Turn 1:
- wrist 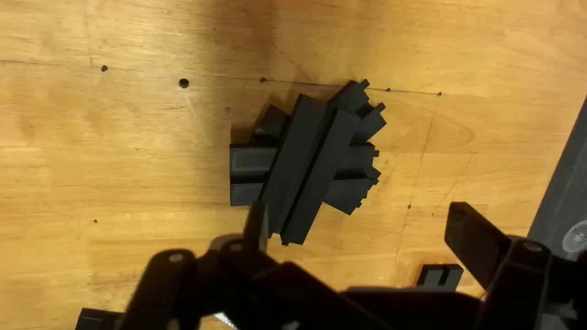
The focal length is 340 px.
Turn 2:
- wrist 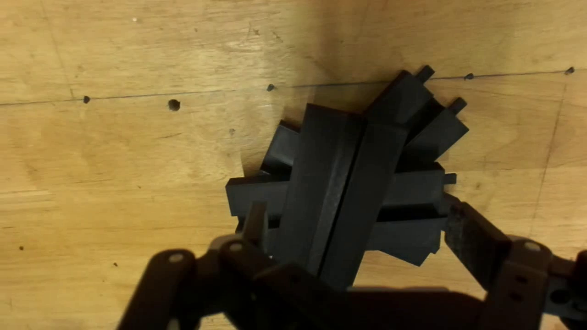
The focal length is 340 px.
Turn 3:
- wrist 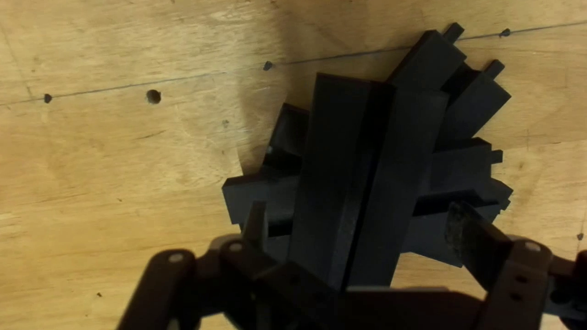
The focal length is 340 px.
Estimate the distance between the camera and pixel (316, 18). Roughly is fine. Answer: 20 cm.
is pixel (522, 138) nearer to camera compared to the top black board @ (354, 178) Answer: Nope.
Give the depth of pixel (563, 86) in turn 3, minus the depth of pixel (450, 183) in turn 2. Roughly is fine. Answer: -6 cm.
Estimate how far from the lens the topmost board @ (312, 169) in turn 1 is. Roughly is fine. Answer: 34 cm.
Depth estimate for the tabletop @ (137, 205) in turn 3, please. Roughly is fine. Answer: 25 cm.
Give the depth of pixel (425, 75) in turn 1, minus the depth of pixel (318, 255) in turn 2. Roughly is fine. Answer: 13 cm.
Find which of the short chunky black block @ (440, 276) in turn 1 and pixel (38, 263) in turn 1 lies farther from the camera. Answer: The short chunky black block @ (440, 276) in turn 1.
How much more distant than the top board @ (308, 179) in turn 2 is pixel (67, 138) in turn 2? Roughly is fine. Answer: 5 cm.
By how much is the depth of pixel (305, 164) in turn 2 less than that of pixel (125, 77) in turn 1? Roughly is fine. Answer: 9 cm.
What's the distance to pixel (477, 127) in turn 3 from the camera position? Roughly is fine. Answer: 21 cm.
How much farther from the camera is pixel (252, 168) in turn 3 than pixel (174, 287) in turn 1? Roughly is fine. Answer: 14 cm.
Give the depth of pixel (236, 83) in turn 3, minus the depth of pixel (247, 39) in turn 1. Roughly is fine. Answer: -11 cm.
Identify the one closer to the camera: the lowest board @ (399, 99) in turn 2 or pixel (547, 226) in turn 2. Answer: The lowest board @ (399, 99) in turn 2.
